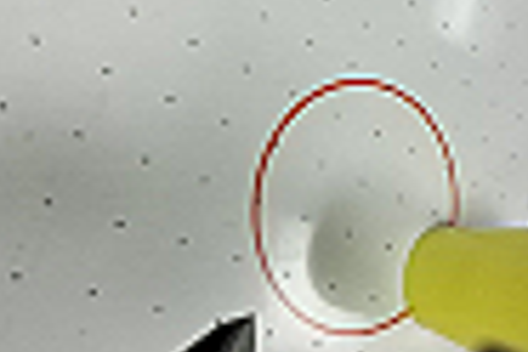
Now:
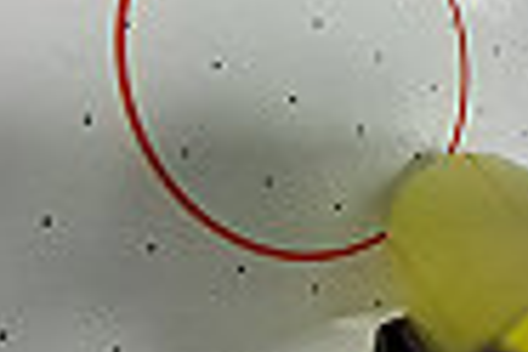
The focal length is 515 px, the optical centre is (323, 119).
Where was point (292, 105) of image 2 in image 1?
[348, 237]
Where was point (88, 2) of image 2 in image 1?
[239, 190]
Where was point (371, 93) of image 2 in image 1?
[395, 223]
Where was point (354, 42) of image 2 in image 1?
[385, 191]
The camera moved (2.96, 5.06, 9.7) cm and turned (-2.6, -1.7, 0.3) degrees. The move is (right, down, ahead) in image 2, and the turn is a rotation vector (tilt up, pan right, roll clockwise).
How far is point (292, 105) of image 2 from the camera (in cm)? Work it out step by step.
Match in image 1: (348, 237)
Lens distortion: small
With the camera's turn undone = (348, 237) rotated by (2.6, 1.7, -0.3) degrees = (364, 213)
Disparity in y = 213 - 105 = 108 px
Pixels from centre = 213 - 119 = 94 px
Depth = (focal length * move down - pixels from centre * move ahead) / disparity = (515 * 5.06 - 94 * 9.7) / 108 = (2605.9 - 911.8) / 108 = 1694.1 / 108 = 15.7 cm
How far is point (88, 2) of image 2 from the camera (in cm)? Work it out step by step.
Match in image 1: (239, 190)
Lens distortion: small
With the camera's turn undone = (239, 190) rotated by (2.6, 1.7, -0.3) degrees = (255, 166)
Disparity in x = 255 - 88 = 167 px
Pixels from centre = 255 - 323 = -68 px
Depth = (focal length * move right - pixels from centre * move ahead) / disparity = (515 * 2.96 - (-68) * 9.7) / 167 = (1524.4 - (-659.6)) / 167 = 2184 / 167 = 13.1 cm
